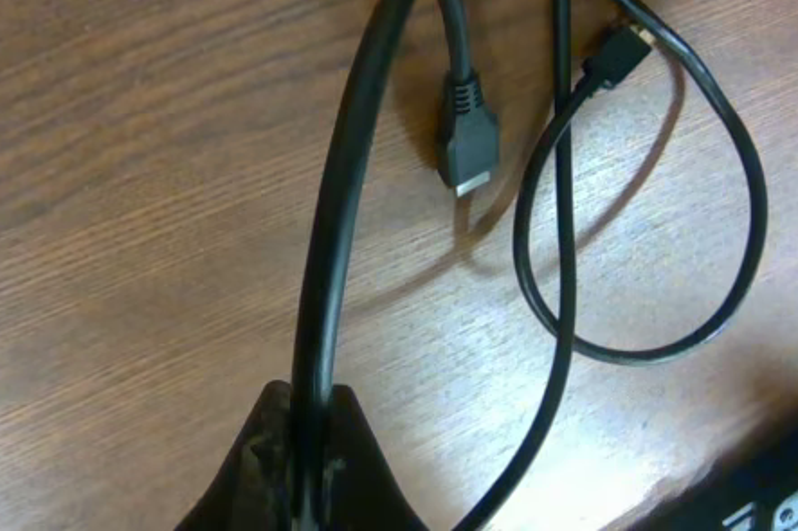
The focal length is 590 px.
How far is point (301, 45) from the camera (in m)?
0.176
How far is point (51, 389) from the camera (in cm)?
18.4
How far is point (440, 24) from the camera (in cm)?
19.0
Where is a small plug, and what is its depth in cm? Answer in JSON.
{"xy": [469, 123], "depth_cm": 19.6}
